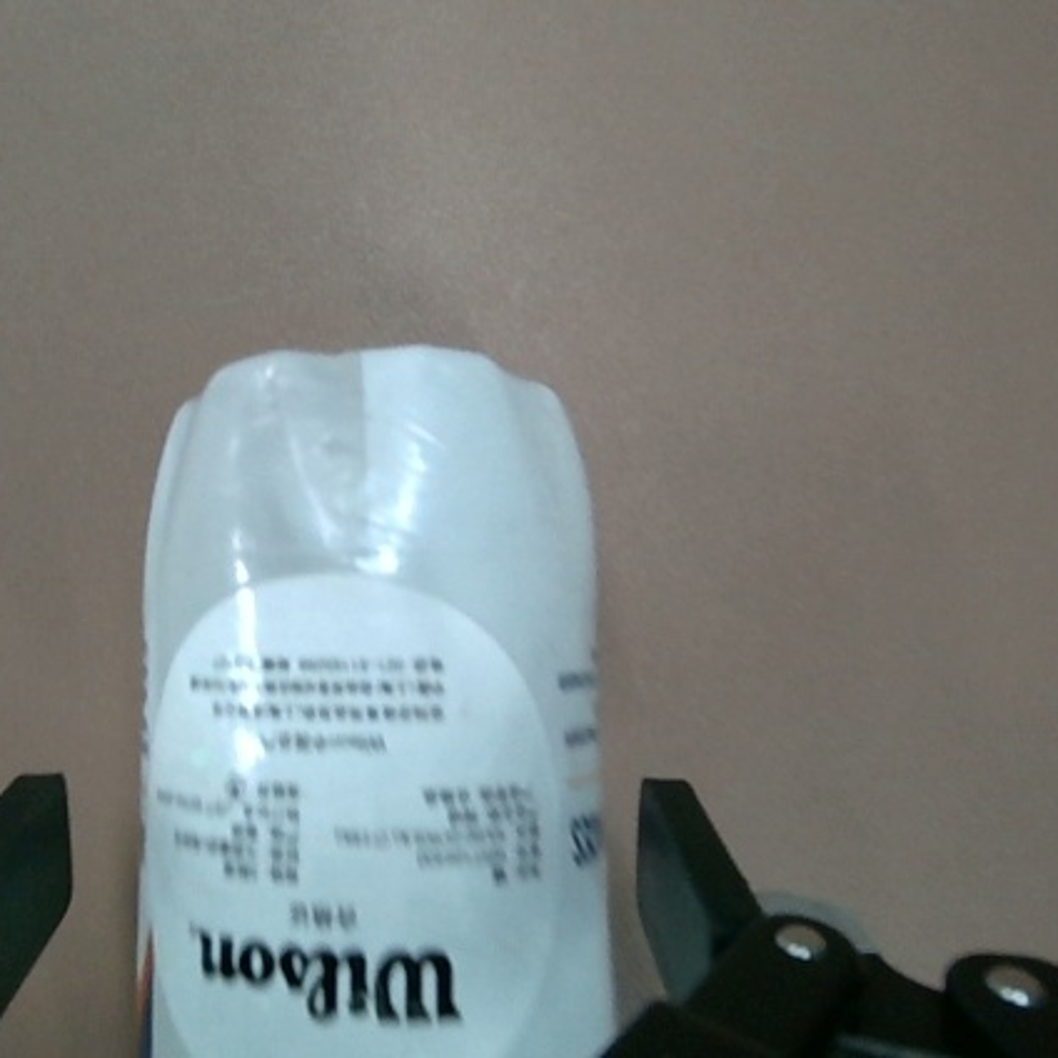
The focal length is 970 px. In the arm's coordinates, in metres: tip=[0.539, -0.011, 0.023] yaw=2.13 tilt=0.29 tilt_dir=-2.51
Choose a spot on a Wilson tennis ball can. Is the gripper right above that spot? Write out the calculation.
Wilson tennis ball can: pixel (370, 712)
Where the gripper would land: (354, 835)
Gap right in the image ≈ 0.006 m
Gap up in the image ≈ 0.022 m
Image right, in the arm's axes = (cos(yaw), sin(yaw)) = (cos(2.13), sin(2.13)) = (-0.531, 0.848)
Image up, in the arm's axes = (-sin(yaw), cos(yaw)) = (-0.848, -0.531)
Move = gap right · image right + gap up · image up = 0.006 · (-0.531, 0.848) + 0.022 · (-0.848, -0.531) = (-0.022, -0.007) m
Goal = tip + move = (0.539, -0.011) + (-0.022, -0.007) = (0.517, -0.018) m
Distance to move = √((-0.022)² + (-0.007)²) = 0.023 m
Lined up (within 0.02 m)? 0.023 ≥ 0.02, so no
